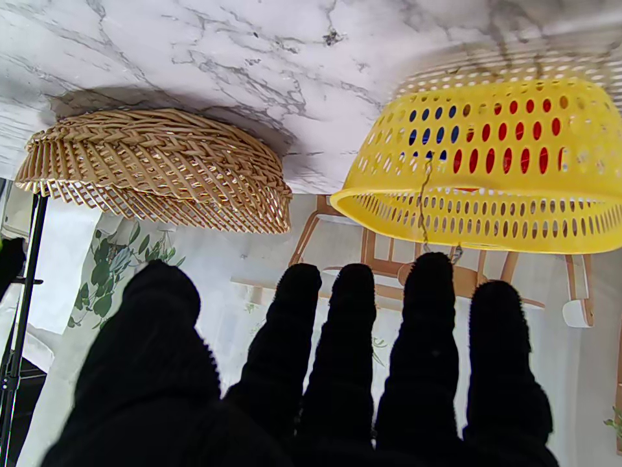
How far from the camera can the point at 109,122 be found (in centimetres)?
29.5

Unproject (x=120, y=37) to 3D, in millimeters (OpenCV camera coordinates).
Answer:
(-108, -111, 209)

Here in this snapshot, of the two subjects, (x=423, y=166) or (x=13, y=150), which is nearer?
(x=423, y=166)

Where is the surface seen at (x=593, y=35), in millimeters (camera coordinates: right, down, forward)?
(117, -82, 143)

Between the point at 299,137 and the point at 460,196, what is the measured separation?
5.70 inches

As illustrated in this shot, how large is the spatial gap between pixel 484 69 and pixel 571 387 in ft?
2.159

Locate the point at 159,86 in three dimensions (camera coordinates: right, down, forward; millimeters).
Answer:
(-108, -104, 261)

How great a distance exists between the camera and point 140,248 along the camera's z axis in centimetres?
99.8

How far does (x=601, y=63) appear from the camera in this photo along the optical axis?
0.158 meters

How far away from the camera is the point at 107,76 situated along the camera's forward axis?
0.259m

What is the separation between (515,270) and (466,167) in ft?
1.974

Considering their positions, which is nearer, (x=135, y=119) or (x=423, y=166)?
(x=423, y=166)

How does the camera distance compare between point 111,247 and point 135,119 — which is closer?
point 135,119

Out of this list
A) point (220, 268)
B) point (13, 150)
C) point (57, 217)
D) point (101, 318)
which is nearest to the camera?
point (13, 150)

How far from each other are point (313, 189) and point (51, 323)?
1.188 metres

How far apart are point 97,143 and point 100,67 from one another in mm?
60

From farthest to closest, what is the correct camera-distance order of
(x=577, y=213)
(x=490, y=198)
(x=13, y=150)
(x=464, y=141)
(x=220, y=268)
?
1. (x=220, y=268)
2. (x=13, y=150)
3. (x=490, y=198)
4. (x=577, y=213)
5. (x=464, y=141)

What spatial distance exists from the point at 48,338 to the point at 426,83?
5.207 feet

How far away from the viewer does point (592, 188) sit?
133 mm

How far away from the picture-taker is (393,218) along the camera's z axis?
0.299m

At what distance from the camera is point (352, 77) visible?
206mm

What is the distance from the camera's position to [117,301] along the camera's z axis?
0.978 m

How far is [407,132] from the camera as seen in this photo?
181 millimetres
